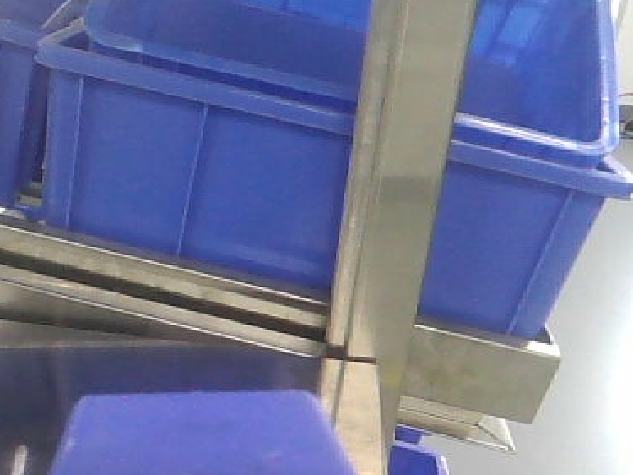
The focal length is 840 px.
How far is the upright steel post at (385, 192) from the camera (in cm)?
60.3
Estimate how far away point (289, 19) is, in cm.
97.8
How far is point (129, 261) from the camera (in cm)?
72.4
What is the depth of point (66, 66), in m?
0.678
